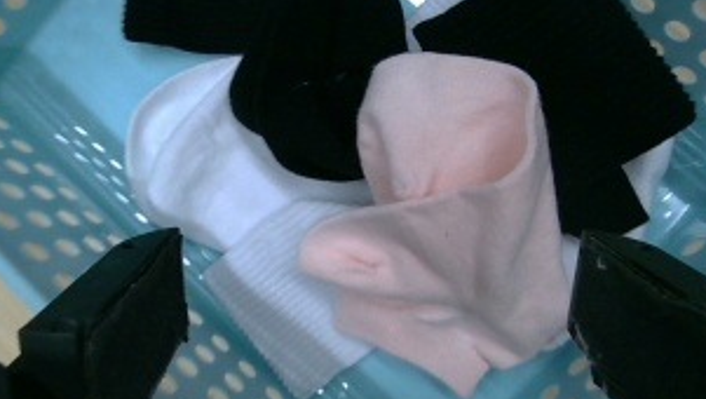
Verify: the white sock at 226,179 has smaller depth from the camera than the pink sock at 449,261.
Nope.
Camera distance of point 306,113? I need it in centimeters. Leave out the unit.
19.2
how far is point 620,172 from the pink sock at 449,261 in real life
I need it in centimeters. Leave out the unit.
6.7
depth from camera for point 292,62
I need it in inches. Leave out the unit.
7.6
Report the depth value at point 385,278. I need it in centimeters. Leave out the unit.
17.9
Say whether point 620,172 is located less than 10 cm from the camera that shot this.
Nope.
